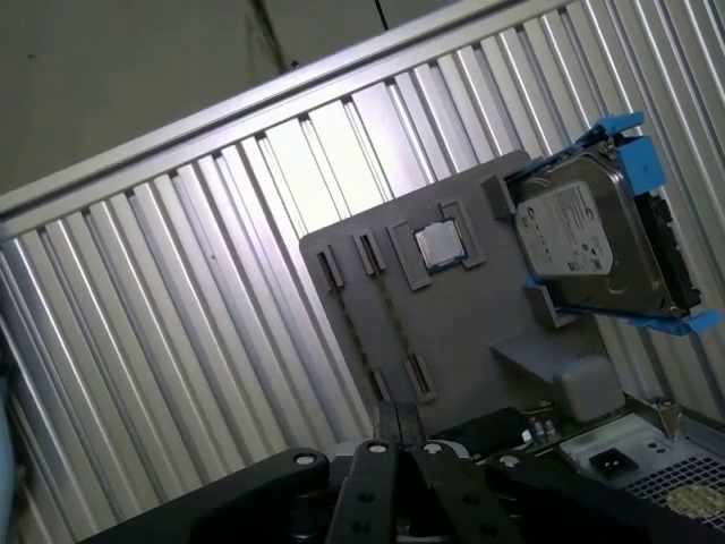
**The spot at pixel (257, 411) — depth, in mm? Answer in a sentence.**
Seen from the camera, the spot at pixel (257, 411) lies at a depth of 378 mm.

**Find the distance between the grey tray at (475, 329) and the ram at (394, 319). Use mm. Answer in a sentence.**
The segment joining the grey tray at (475, 329) and the ram at (394, 319) has a length of 68 mm.

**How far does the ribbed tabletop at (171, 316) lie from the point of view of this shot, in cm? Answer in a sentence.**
Looking through the camera, the ribbed tabletop at (171, 316) is about 37 cm away.

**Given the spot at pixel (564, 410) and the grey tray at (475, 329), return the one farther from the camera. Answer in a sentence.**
Of the spot at pixel (564, 410) and the grey tray at (475, 329), the one farther from the camera is the grey tray at (475, 329).

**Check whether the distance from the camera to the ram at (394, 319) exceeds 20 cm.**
yes

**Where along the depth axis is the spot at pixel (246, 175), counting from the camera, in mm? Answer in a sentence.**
In this image, the depth of the spot at pixel (246, 175) is roughly 373 mm.

